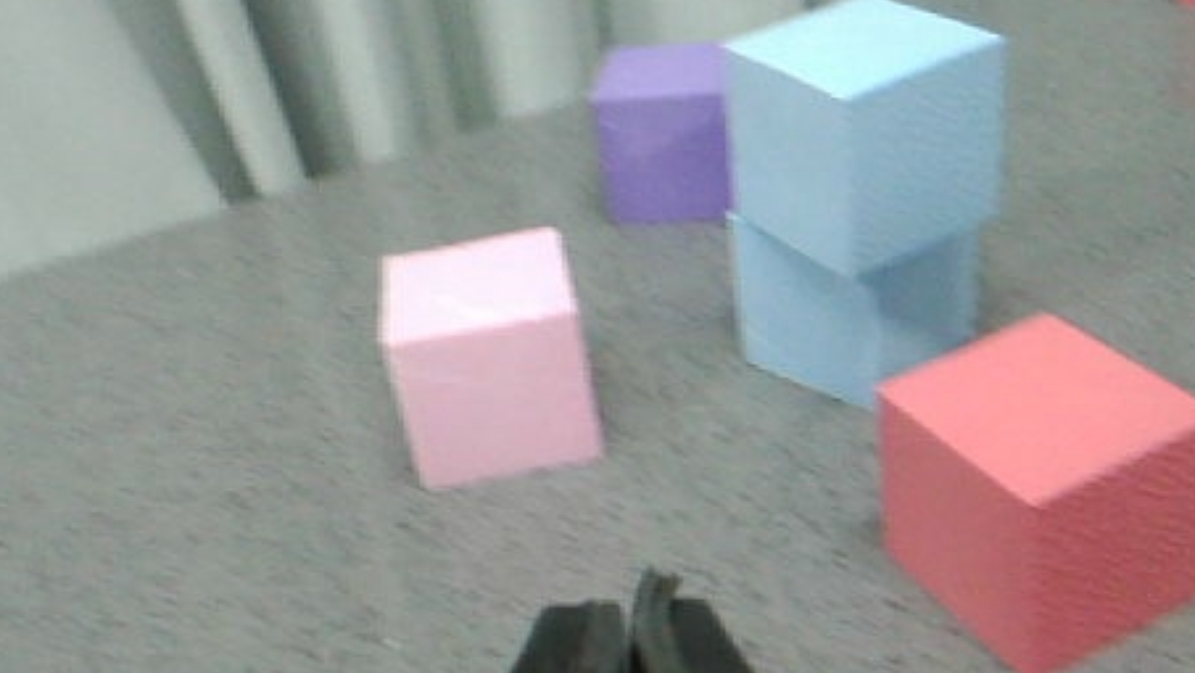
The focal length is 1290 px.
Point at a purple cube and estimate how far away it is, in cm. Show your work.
Pixel: (658, 96)
Endpoints: (655, 45), (663, 219)
Size in the image = sqrt((663 - 655)^2 + (219 - 45)^2) = 174 px
Real size: about 7.9 cm
Distance = focal length * real size / size in the image = 1290 * 7.9 / 174 = 58.6 cm
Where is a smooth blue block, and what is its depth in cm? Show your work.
Pixel: (863, 104)
Endpoints: (732, 134), (1001, 134)
Size in the image = 1001 - 732 = 269 px
Real size: about 8.2 cm
Distance = focal length * real size / size in the image = 1290 * 8.2 / 269 = 39.3 cm
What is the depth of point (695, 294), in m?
0.522
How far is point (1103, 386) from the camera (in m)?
0.335
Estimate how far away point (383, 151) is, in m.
0.698
